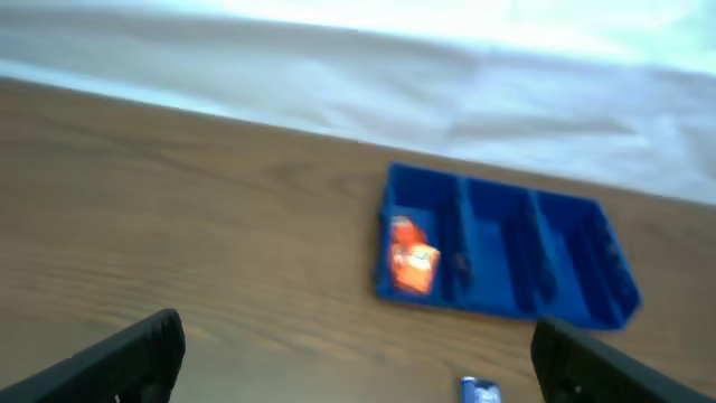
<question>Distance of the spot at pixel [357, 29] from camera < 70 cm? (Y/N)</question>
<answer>Y</answer>
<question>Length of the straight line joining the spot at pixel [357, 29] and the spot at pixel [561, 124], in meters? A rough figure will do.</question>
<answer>The spot at pixel [357, 29] and the spot at pixel [561, 124] sit about 0.33 m from each other.</answer>
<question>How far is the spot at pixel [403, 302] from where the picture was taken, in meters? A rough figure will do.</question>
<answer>From where the picture was taken, the spot at pixel [403, 302] is about 0.45 m away.</answer>
